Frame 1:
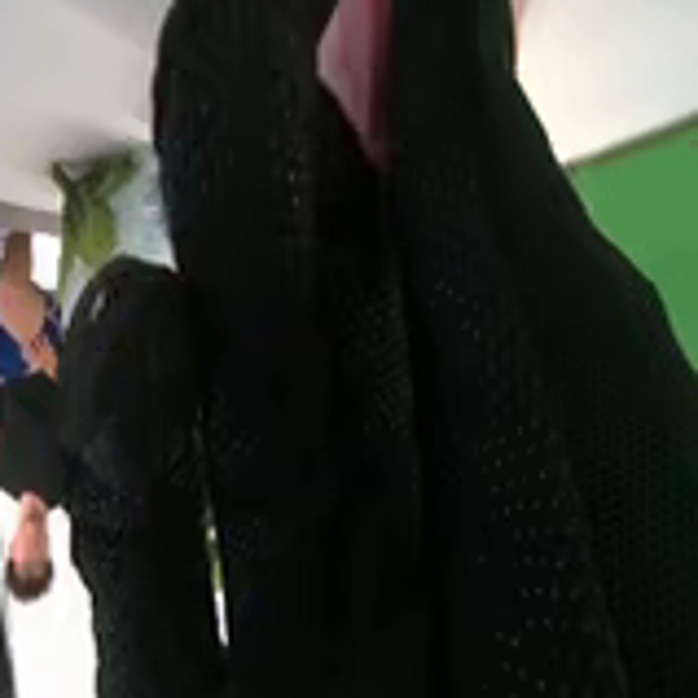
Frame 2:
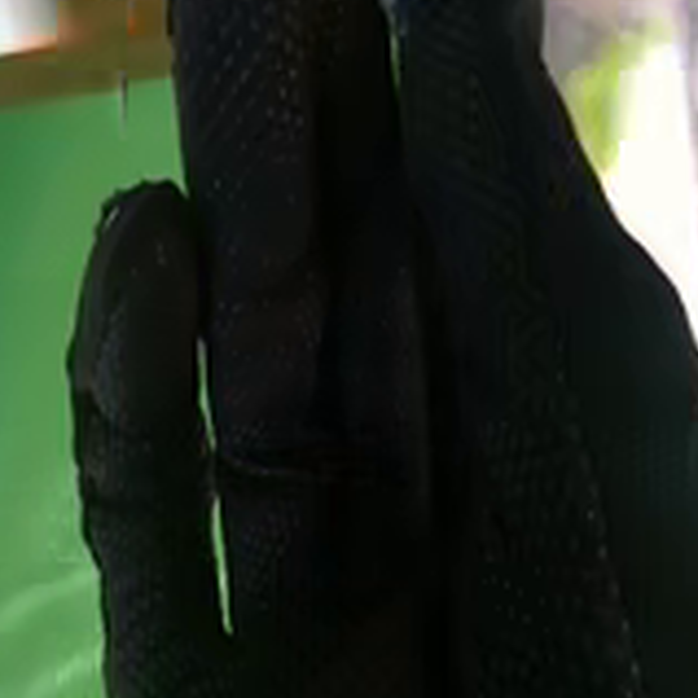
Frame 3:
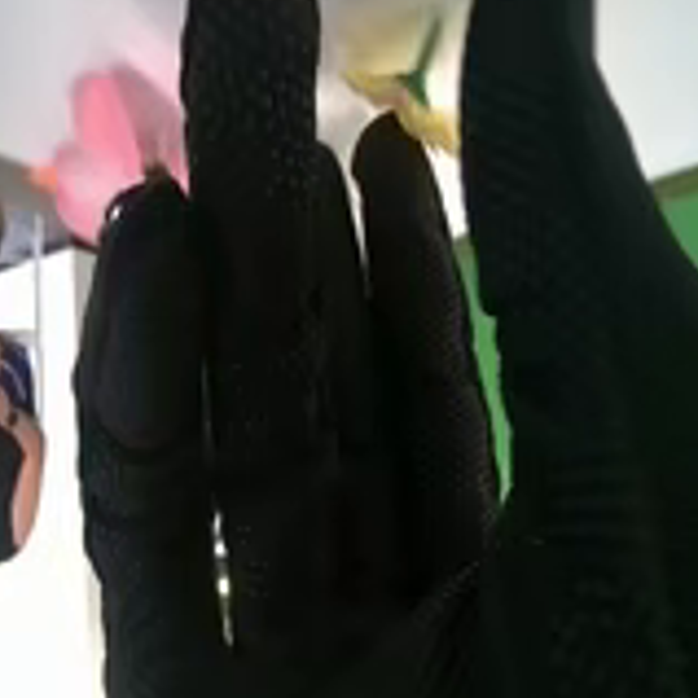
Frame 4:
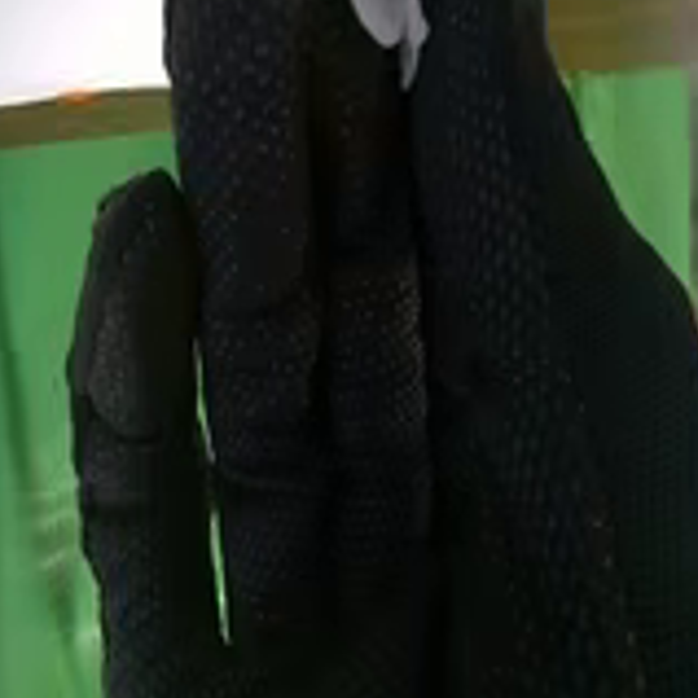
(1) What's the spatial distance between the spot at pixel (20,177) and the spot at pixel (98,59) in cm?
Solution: 93.0
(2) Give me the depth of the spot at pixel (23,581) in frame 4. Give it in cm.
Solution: 105.8
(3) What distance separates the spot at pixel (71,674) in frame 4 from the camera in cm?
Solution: 109.1
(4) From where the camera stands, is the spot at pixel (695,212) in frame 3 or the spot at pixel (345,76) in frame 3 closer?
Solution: spot at pixel (345,76) in frame 3
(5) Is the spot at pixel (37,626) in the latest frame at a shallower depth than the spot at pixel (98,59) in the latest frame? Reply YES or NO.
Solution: NO
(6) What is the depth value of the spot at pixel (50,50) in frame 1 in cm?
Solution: 12.7
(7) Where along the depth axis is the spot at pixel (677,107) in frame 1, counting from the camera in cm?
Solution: 31.4
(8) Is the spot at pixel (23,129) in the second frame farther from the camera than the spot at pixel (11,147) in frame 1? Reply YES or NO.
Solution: YES
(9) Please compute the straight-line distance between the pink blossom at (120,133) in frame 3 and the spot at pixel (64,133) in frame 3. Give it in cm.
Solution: 1.8
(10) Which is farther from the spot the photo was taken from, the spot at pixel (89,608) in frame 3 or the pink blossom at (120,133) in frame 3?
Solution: spot at pixel (89,608) in frame 3
